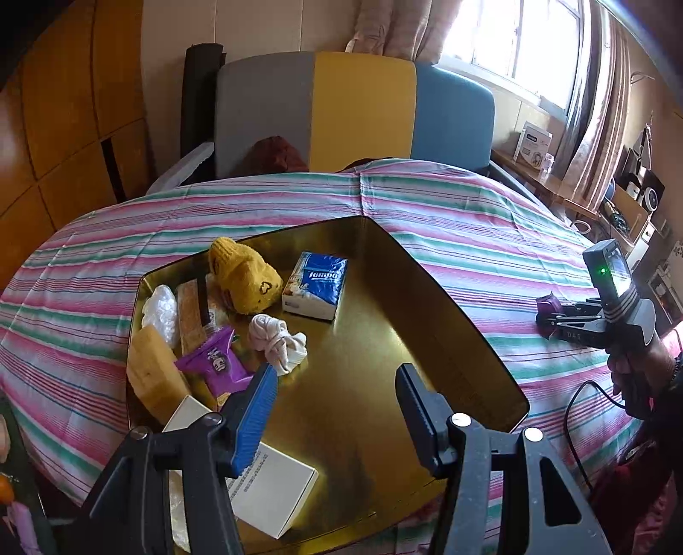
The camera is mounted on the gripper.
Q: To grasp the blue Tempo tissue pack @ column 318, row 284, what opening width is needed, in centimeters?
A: Best guess: 5.4cm.
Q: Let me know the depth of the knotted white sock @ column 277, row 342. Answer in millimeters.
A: 204mm.
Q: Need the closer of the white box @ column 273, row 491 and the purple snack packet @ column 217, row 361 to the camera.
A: The white box is nearer.
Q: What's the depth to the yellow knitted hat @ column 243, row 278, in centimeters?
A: Around 21.7cm.
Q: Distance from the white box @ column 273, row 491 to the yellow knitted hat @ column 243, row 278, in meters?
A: Roughly 0.168m.
